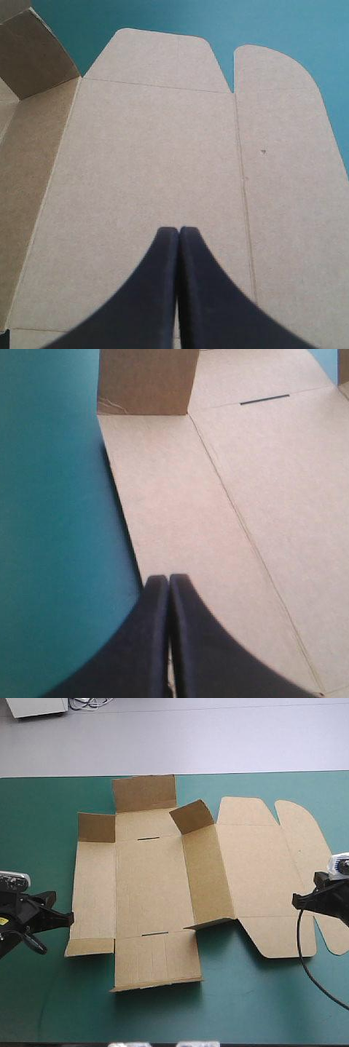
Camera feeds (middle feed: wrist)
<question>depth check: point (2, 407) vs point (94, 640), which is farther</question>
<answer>point (2, 407)</answer>
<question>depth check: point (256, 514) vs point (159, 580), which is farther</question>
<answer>point (256, 514)</answer>
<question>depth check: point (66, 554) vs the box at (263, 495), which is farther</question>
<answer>box at (263, 495)</answer>
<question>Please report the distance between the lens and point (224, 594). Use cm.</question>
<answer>24.8</answer>
